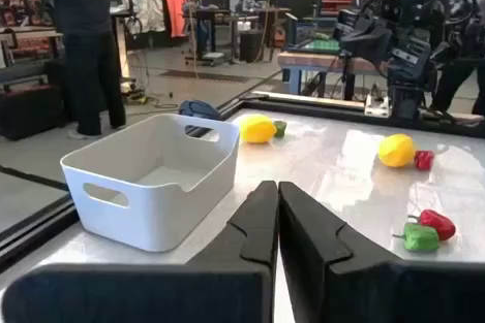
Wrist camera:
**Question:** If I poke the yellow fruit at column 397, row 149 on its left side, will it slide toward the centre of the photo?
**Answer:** No

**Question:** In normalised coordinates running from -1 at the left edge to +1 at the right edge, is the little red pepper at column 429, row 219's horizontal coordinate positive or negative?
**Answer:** Positive

